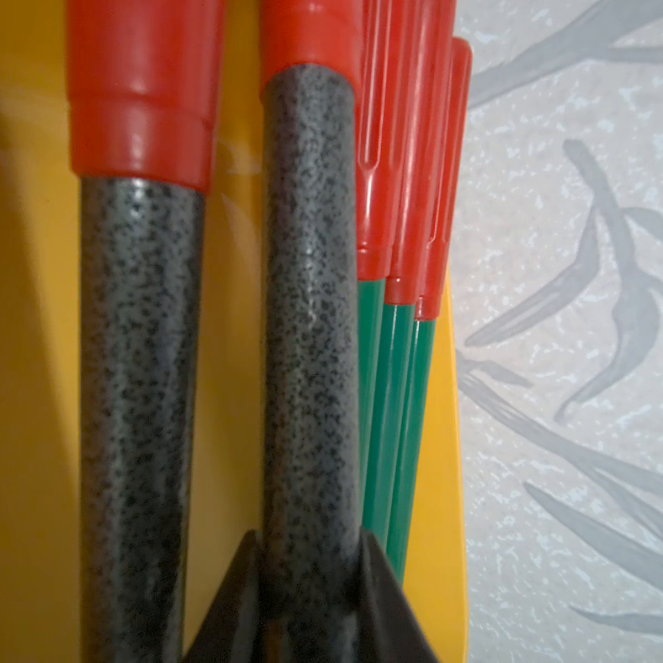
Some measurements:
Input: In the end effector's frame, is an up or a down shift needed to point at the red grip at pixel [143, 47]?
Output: up
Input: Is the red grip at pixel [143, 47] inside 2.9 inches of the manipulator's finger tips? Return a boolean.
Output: false
